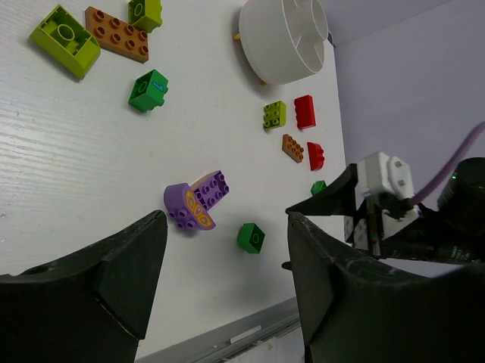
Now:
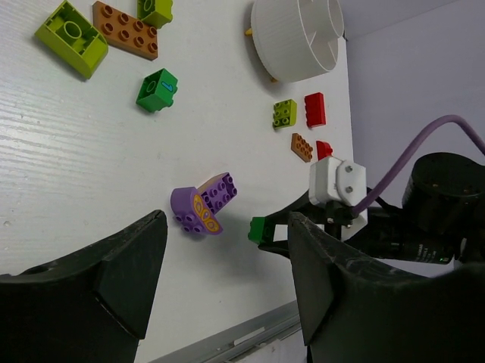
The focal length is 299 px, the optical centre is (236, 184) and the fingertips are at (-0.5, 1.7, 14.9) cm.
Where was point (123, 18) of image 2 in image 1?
[114, 22]
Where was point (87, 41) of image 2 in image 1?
[80, 44]
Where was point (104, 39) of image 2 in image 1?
[97, 42]
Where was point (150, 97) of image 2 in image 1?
[141, 97]
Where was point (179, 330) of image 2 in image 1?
[175, 325]
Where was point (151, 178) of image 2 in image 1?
[144, 175]
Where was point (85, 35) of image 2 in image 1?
[78, 37]
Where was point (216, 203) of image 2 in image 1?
[208, 199]
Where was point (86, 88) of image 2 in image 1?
[79, 88]
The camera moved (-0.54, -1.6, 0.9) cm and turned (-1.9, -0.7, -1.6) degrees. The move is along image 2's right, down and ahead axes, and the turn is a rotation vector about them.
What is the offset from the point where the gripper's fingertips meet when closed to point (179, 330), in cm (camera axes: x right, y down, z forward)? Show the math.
Same point in image 1: (175, 325)
Lens distortion: small
Without the rotation = (175, 325) rotated by (1.9, 0.7, 1.6) degrees = (176, 311)
Shift in y = 311 - 330 = -19 px
Pixels from centre = 311 - 184 = 127 px
Depth = (focal length * move down - pixels from centre * move ahead) / shift = (299 * (-1.6) - 127 * 0.9) / (-19) = (-478.4 - 114.3) / (-19) = -592.7 / (-19) = 31.2 cm
Right of the camera: about -6.0 cm
Down from the camera: about 15.4 cm
From the fingertips = (right, down, depth) - fingertips = (-6.0, 15.4, 31.2) - (-0.5, 1.7, 14.9) = (-5.5, 13.7, 16.3) cm
If I closed now, would that point be between the fingertips? no
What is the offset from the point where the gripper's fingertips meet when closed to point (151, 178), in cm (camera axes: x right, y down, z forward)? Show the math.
Same point in image 1: (144, 175)
Lens distortion: small
Without the rotation = (144, 175) rotated by (1.9, 0.7, 1.6) degrees = (148, 163)
Shift in y = 163 - 178 = -15 px
Pixels from centre = 163 - 184 = -21 px
Depth = (focal length * move down - pixels from centre * move ahead) / shift = (299 * (-1.6) - (-21) * 0.9) / (-15) = (-478.4 - (-18.9)) / (-15) = -459.5 / (-15) = 30.6 cm
Right of the camera = (x - centre x) * depth / focal length = (151 - 236) * 30.6 / 299 = -8.7 cm
Down from the camera = (y - centre y) * depth / focal length = (178 - 184) * 30.6 / 299 = -0.6 cm
From the fingertips = (right, down, depth) - fingertips = (-8.7, -0.6, 30.6) - (-0.5, 1.7, 14.9) = (-8.2, -2.3, 15.7) cm
If I closed now, would that point be between the fingertips? no
